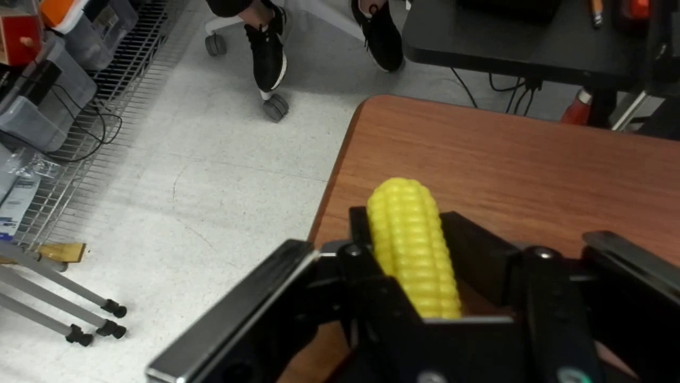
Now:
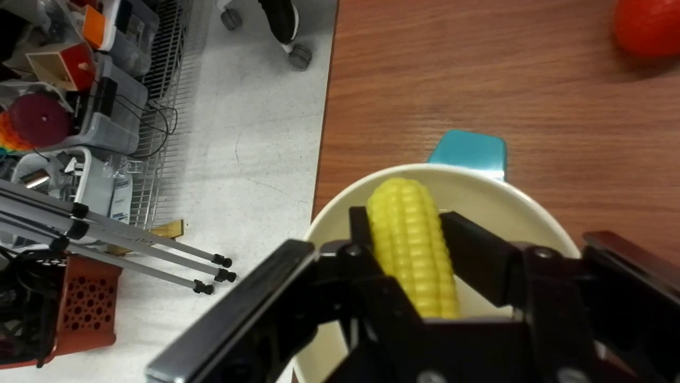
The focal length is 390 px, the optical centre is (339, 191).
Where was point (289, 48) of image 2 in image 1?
[267, 95]
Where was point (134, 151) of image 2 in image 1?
[54, 150]
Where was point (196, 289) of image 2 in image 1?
[70, 337]
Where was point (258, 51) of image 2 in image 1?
[235, 87]
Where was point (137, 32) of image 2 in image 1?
[107, 24]
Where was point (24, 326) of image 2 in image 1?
out of view
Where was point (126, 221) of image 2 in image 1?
[13, 229]
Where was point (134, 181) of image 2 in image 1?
[41, 184]
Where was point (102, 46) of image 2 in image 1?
[58, 26]
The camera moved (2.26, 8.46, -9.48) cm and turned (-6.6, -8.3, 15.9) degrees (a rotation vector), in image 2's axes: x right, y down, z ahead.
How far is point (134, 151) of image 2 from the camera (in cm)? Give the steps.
Match in image 1: (54, 150)
Lens distortion: small
With the camera's turn undone = (54, 150) rotated by (6.6, 8.3, -15.9) degrees = (125, 177)
Shift in y = 177 - 151 = 26 px
Pixels from centre = 177 - 191 = -14 px
Depth = (focal length * move down - pixels from centre * move ahead) / shift = (390 * 8.46 - (-14) * (-9.48)) / 26 = (3299.4 - 132.72) / 26 = 3166.68 / 26 = 121.8 cm
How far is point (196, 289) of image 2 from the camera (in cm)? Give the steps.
Match in image 1: (70, 337)
Lens distortion: small
With the camera's turn undone = (70, 337) rotated by (6.6, 8.3, -15.9) degrees = (192, 332)
Shift in y = 332 - 289 = 43 px
Pixels from centre = 332 - 191 = 141 px
Depth = (focal length * move down - pixels from centre * move ahead) / shift = (390 * 8.46 - 141 * (-9.48)) / 43 = (3299.4 - (-1336.68)) / 43 = 4636.08 / 43 = 107.8 cm
